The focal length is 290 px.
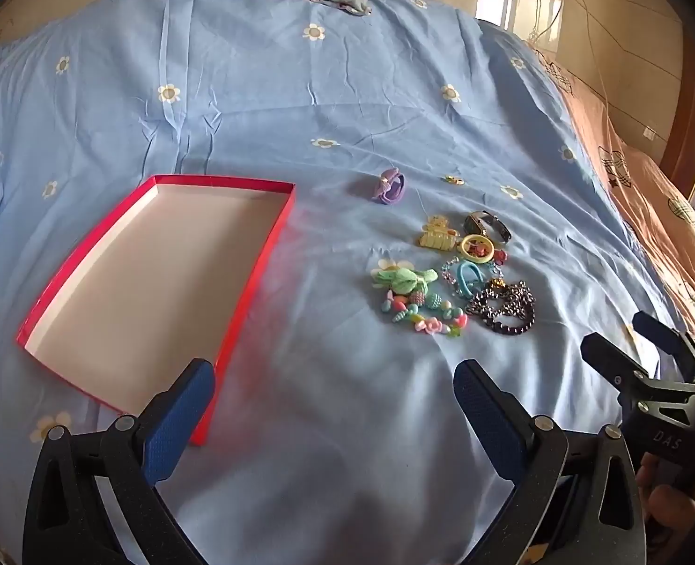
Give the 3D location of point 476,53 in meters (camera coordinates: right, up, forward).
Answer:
(0.341, 0.585, 0.512)

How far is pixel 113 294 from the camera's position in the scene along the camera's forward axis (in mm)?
206

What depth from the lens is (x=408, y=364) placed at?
188mm

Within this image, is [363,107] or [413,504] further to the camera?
[363,107]

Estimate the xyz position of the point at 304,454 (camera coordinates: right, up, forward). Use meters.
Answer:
(-0.023, -0.097, 0.141)

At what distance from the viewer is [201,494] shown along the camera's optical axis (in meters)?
0.115

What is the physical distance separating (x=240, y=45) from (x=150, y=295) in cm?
52.0

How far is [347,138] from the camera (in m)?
0.466

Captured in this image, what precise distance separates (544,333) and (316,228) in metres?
0.252

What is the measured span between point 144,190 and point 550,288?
0.502m

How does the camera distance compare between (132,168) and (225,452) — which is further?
(132,168)

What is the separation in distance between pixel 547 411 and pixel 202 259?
327 millimetres

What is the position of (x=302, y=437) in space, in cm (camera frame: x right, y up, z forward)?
(-2.5, -9.0, 14.8)

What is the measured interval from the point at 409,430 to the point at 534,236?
314mm

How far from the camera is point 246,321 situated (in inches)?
8.28

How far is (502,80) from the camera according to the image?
1.749 feet

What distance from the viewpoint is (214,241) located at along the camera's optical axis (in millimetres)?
273

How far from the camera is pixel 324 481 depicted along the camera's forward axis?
0.427ft

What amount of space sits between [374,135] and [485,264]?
33.1 cm

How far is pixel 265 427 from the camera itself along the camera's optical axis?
153 millimetres

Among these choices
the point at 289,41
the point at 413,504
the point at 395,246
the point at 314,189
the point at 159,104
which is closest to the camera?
the point at 413,504

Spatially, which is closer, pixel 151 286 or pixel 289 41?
pixel 151 286

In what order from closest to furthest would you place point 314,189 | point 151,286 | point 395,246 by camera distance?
1. point 151,286
2. point 395,246
3. point 314,189
